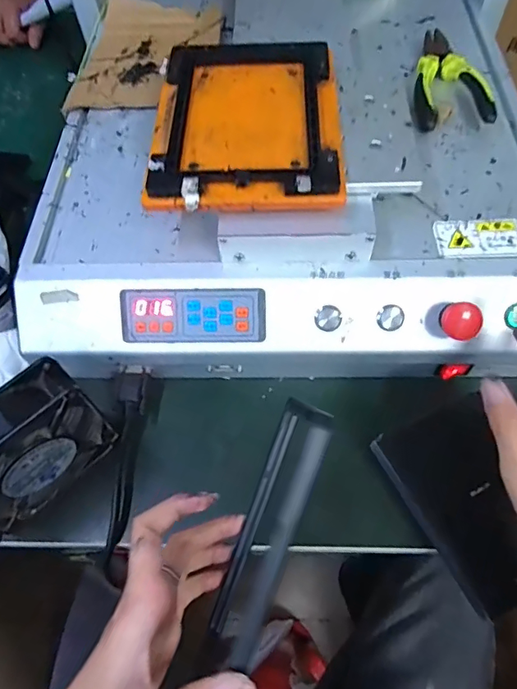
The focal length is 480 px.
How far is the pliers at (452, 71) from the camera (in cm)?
47.9
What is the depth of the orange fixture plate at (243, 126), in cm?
39.7
